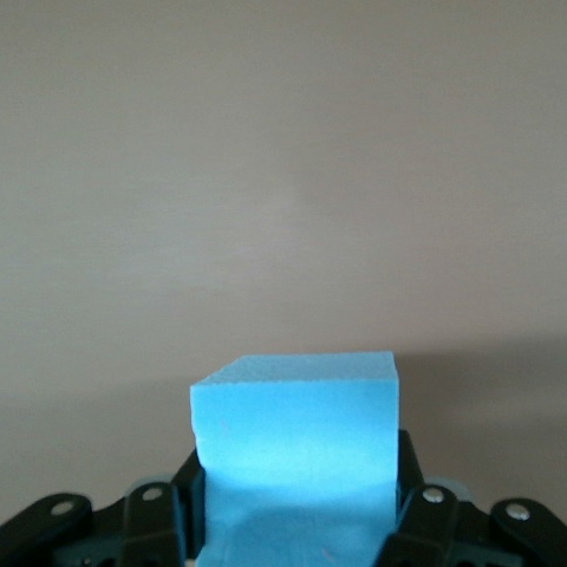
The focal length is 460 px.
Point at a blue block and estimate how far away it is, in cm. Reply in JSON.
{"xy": [297, 430], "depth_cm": 12.4}
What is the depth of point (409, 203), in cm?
27.8
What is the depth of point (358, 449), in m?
0.124
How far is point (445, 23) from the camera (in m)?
0.278
